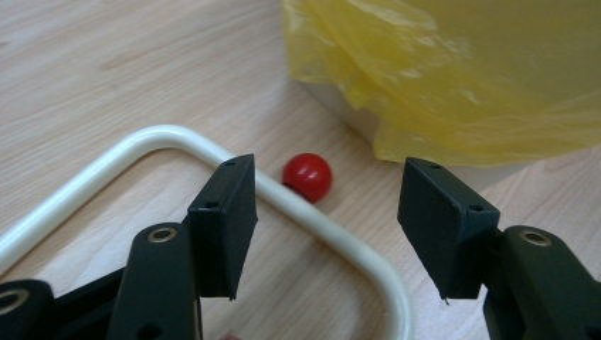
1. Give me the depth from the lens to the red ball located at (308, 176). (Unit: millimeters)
143 millimeters
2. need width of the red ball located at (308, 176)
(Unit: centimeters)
2.3 centimeters
